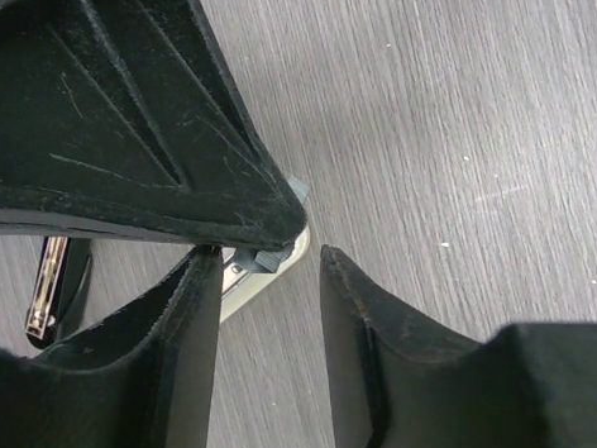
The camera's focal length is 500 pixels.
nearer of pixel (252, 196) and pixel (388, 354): pixel (388, 354)
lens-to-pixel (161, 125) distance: 11 cm
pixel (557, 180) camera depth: 27 cm
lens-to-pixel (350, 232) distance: 29 cm
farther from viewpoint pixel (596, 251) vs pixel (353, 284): pixel (596, 251)
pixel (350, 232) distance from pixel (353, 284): 19 cm
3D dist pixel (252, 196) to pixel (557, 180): 21 cm
